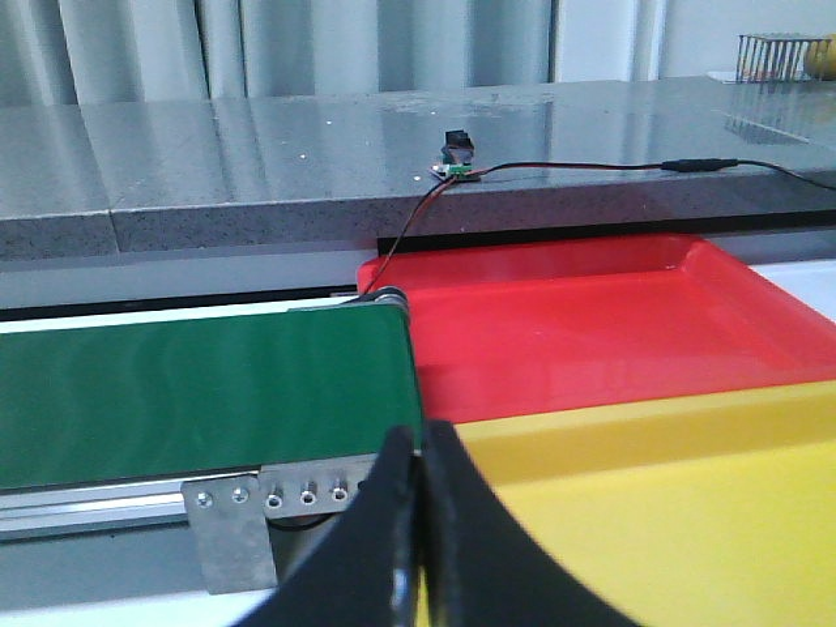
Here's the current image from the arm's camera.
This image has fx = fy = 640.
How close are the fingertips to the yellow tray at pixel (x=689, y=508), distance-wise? I estimate 28.2 cm.
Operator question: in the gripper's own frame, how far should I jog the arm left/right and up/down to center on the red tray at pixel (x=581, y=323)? The alignment correction needed for the red tray at pixel (x=581, y=323) in gripper coordinates is 13.3 cm to the right and 13.5 cm down.
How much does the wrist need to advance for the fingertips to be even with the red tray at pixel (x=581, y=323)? Approximately 39.6 cm.
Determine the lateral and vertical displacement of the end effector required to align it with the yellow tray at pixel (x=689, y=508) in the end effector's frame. You'd move 14.2 cm to the right and 15.5 cm down.
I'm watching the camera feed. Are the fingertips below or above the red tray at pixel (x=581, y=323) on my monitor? The fingertips appear below the red tray at pixel (x=581, y=323) in the photo.
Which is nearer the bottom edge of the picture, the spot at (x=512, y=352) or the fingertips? The fingertips are nearer the bottom of the picture than the spot at (x=512, y=352).
